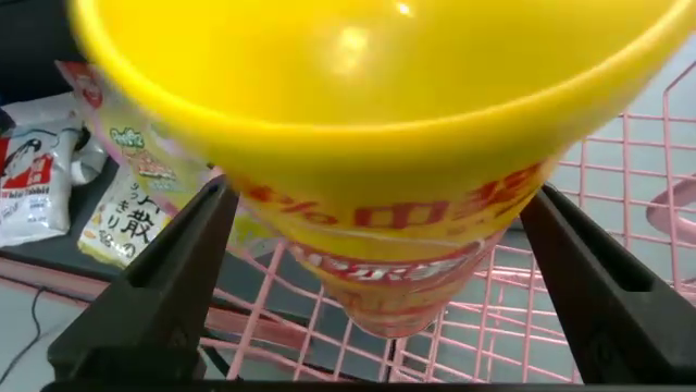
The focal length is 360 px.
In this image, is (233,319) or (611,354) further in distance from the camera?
(233,319)

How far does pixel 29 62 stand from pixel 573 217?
2.622 feet

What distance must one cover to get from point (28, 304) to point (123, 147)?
1157 mm

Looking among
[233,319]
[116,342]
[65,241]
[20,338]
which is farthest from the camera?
[20,338]

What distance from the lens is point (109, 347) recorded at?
62 millimetres

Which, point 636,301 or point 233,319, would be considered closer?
point 636,301

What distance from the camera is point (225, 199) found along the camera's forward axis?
107 mm

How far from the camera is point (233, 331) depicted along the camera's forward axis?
39.2cm

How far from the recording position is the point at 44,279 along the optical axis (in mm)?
481

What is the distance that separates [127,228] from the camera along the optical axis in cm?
42.5

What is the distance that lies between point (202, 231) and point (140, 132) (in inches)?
8.57

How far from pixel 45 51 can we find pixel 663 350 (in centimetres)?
75.9

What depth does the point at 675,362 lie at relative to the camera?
61mm

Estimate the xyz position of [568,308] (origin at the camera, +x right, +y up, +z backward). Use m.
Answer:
(0.057, -0.028, -0.090)

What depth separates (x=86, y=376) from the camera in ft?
0.196

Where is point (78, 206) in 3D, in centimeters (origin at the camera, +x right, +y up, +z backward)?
(-37.6, -1.4, -50.3)

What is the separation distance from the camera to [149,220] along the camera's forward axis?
42.1 centimetres
